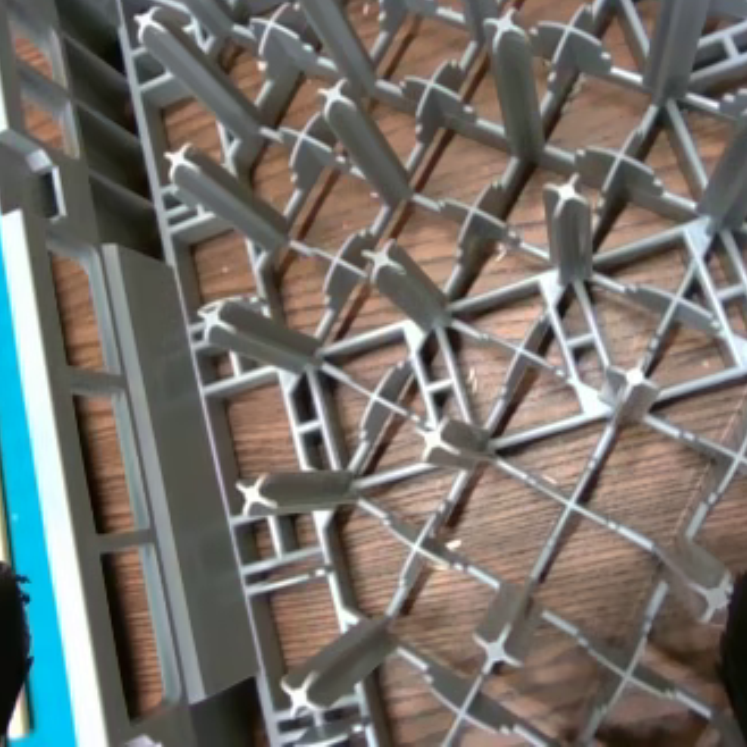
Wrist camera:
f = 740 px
From the wrist camera view, how far is the grey dish rack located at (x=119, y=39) from the fingertips? A rough figure will do. Use a full sentence.
The gap from the gripper tips to the grey dish rack is around 33 cm.
